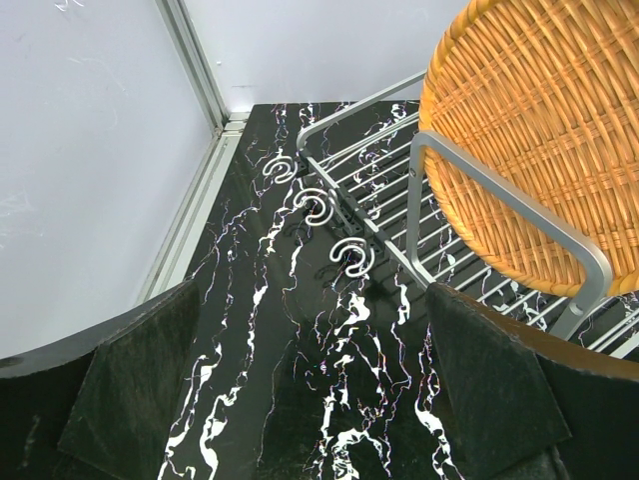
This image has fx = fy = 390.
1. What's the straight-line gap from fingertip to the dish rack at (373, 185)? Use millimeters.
443
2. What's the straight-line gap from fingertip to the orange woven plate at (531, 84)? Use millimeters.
164
